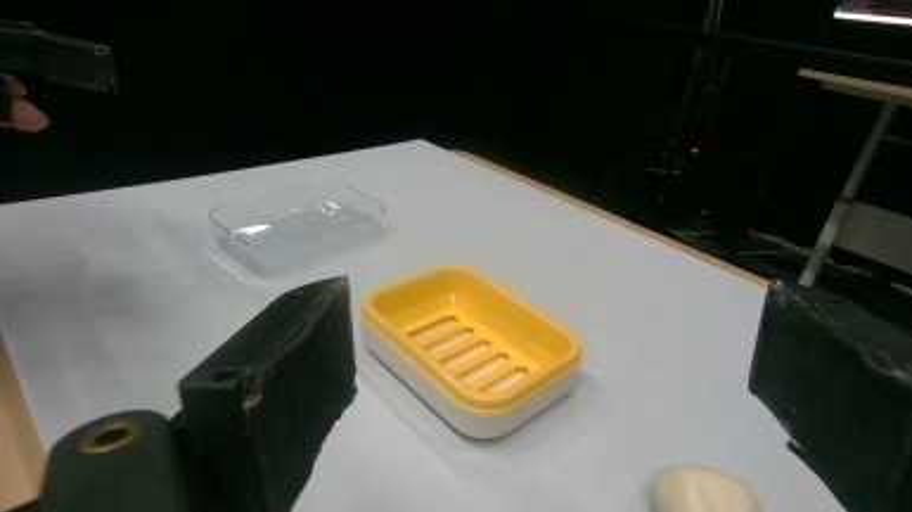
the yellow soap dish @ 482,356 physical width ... 0.134 meters
